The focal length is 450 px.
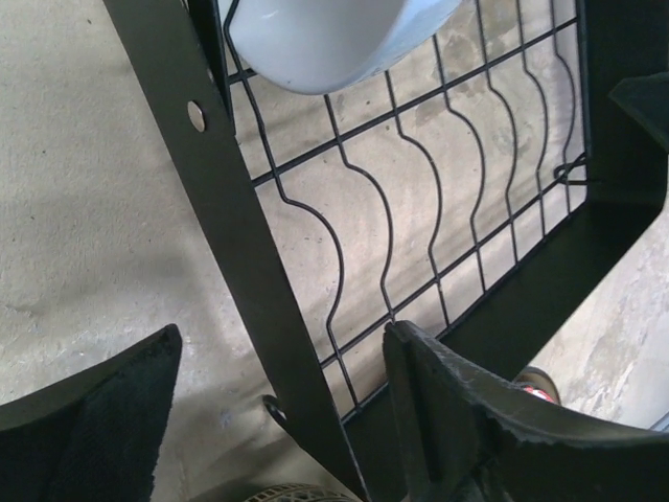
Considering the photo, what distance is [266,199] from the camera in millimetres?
200

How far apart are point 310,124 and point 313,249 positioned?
59 millimetres

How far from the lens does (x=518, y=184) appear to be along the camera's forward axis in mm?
321

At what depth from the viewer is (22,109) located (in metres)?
0.14

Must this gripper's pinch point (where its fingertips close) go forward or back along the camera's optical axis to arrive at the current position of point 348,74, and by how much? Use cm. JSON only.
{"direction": "back", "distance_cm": 2.6}

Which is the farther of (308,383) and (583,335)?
(583,335)

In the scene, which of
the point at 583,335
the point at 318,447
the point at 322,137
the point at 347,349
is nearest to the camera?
the point at 318,447

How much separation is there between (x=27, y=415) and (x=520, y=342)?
0.25 m

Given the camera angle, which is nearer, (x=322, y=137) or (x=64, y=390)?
(x=64, y=390)

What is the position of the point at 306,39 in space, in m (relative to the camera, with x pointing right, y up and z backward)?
(-0.008, 0.058, -0.123)

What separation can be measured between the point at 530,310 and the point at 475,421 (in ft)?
0.75

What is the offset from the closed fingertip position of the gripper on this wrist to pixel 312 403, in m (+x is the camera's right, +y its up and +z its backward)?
(0.006, -0.031, -0.020)

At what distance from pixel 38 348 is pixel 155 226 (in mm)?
59

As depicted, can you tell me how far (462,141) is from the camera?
10.87 inches

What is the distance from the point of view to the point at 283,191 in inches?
8.05

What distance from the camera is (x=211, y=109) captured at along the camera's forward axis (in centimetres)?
11.8

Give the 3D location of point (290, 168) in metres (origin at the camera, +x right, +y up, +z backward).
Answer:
(-0.021, 0.037, -0.205)

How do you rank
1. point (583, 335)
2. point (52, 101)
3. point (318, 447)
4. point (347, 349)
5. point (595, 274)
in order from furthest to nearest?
point (583, 335), point (595, 274), point (347, 349), point (318, 447), point (52, 101)

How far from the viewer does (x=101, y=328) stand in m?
0.17

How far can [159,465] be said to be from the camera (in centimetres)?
18.8

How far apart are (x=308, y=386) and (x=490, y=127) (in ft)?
0.70

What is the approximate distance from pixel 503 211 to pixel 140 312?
0.24 m

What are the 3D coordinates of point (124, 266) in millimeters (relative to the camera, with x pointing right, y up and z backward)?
(-80, -6, -166)

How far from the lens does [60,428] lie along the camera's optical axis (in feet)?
0.24

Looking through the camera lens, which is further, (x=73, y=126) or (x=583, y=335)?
(x=583, y=335)

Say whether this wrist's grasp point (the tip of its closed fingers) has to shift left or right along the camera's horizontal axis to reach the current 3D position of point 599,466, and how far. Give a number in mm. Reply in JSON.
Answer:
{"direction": "right", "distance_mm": 43}

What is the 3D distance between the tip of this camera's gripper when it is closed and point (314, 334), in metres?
0.08
